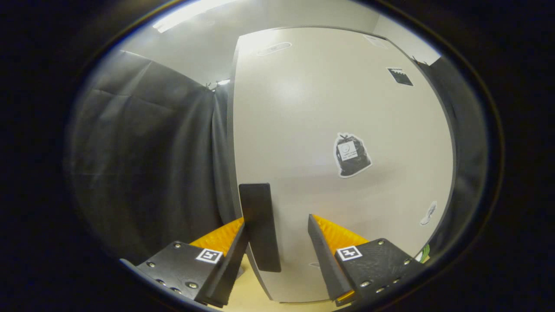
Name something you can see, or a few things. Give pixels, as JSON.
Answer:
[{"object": "black bag", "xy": [351, 154]}]

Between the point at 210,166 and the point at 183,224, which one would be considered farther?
the point at 210,166

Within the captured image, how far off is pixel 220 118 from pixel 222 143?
0.589ft

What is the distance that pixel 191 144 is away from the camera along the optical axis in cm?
64.7

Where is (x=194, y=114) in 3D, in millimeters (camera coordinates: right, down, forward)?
(-505, -314, 672)

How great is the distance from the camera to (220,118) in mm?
747

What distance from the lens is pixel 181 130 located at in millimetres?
598

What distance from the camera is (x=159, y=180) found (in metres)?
0.459

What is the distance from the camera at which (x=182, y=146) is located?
0.598 m

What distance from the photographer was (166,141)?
0.511m

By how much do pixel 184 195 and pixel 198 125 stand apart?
448 mm

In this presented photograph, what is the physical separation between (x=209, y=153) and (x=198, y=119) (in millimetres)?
242

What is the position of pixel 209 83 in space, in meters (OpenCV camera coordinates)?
(-0.551, -0.689, 0.828)

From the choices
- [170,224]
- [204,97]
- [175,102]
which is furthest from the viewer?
[204,97]

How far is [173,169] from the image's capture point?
0.540 m

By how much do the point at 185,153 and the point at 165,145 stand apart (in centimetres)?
12.8

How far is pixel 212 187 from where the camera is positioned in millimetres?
698
